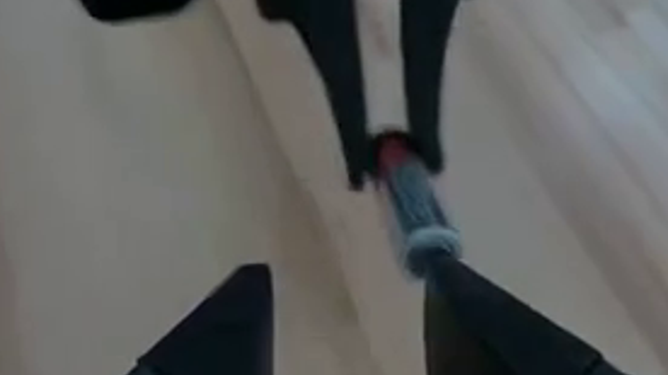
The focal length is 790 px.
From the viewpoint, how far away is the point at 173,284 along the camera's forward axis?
0.30 metres

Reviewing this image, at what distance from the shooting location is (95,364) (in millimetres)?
278

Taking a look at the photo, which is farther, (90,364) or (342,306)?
(342,306)

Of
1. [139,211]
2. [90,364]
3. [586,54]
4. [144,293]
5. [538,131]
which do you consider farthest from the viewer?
[586,54]

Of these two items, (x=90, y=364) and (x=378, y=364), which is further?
(x=378, y=364)

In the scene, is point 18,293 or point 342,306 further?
point 342,306

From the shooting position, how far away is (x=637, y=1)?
1.575ft

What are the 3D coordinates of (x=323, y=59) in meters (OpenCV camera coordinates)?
(-0.003, -0.034, 0.208)

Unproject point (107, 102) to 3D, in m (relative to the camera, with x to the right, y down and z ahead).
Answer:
(-0.104, -0.039, 0.353)

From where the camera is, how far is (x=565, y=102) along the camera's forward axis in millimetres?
412

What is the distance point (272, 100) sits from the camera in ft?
1.23

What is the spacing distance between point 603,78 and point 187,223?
0.788 feet

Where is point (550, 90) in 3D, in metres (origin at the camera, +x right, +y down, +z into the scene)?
(0.110, -0.050, 0.416)

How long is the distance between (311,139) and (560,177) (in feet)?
0.39

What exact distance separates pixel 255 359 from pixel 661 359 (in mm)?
289

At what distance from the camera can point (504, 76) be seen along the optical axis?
0.42 metres

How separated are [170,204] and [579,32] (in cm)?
25.7

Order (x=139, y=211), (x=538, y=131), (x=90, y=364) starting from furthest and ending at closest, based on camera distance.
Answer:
(x=538, y=131) > (x=139, y=211) > (x=90, y=364)

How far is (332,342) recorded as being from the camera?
30.2 centimetres

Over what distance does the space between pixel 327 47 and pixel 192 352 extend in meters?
0.14

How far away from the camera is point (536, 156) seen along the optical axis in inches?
15.15

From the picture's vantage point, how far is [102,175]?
1.075 feet

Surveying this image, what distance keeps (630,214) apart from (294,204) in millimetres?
156
